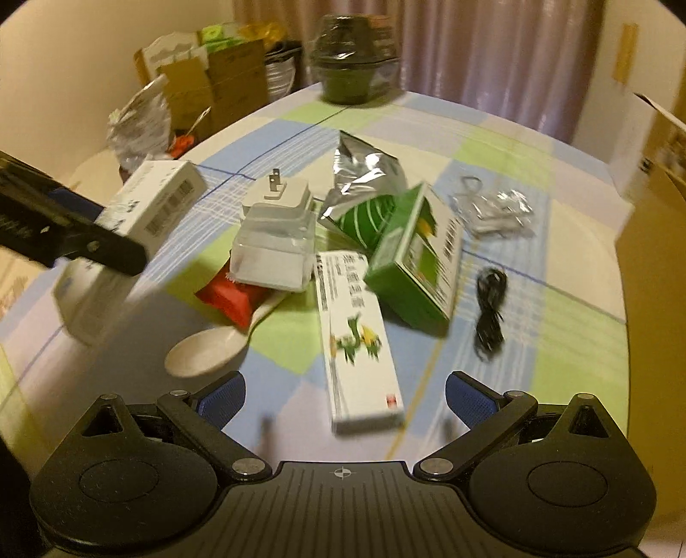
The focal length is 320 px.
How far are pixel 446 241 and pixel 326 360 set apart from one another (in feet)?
0.432

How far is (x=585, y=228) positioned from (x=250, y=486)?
0.432 metres

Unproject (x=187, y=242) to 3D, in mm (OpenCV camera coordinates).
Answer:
(-151, -53, 285)

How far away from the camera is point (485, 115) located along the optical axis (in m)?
0.529

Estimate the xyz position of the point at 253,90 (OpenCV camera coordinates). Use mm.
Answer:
(-380, -881, 1129)

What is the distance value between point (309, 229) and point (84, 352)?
235 mm

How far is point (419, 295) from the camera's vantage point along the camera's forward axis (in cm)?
19.7

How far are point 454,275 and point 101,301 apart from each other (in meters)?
0.233

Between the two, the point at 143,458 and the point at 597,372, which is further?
the point at 597,372

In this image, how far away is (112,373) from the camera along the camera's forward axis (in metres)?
0.194

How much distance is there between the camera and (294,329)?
22.4cm

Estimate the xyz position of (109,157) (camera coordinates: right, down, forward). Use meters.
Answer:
(-1.075, -0.646, 1.092)

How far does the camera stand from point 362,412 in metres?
0.160

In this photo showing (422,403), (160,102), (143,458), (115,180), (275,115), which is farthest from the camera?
(115,180)

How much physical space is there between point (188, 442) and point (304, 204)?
0.832ft

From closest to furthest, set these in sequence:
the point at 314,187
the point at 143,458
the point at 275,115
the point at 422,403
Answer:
the point at 143,458, the point at 422,403, the point at 314,187, the point at 275,115

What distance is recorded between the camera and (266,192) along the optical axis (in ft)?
0.932

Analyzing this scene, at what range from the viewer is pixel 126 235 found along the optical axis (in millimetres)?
143

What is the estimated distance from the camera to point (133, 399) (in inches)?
7.20

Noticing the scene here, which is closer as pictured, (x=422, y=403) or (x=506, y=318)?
(x=422, y=403)

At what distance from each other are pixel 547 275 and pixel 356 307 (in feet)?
0.647

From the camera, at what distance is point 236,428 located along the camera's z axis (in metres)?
0.177

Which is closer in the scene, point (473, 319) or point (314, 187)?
point (473, 319)
